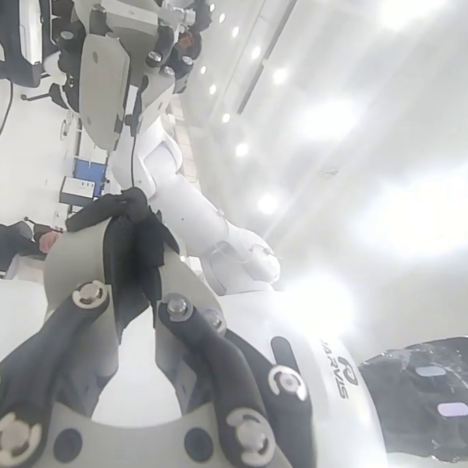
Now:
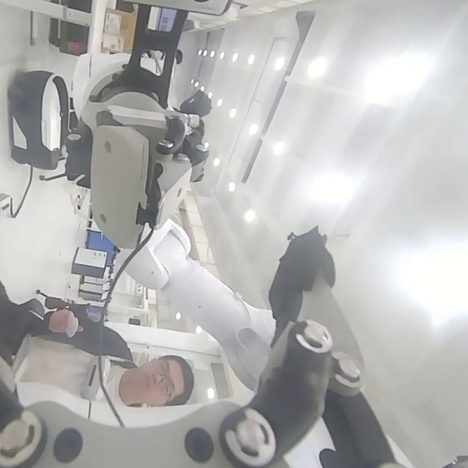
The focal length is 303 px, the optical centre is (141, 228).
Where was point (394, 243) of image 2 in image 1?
[378, 182]
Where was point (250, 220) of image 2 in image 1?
[241, 154]
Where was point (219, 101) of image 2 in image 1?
[221, 16]
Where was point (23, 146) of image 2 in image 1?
[0, 57]
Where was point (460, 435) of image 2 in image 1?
[399, 349]
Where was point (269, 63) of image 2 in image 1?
out of view
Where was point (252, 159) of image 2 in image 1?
[251, 87]
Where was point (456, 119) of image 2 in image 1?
out of view
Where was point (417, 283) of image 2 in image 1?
[391, 220]
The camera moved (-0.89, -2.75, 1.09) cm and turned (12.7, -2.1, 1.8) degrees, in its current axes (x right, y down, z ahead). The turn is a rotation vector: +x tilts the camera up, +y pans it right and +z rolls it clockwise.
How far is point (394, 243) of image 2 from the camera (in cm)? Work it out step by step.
In image 1: (378, 182)
Lens distortion: small
Without the rotation = (378, 182) rotated by (-12.7, 2.1, -1.8) degrees = (393, 241)
Disparity in y = 241 - 243 = -2 px, too small to triangulate
Estimated depth ≈ 409.2 cm
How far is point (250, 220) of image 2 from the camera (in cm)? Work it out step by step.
In image 1: (241, 154)
Lens distortion: small
Without the rotation = (241, 154) rotated by (-12.7, 2.1, -1.8) degrees = (249, 219)
Disparity in x = 249 - 250 = -1 px, too small to triangulate
Estimated depth ≈ 597.0 cm
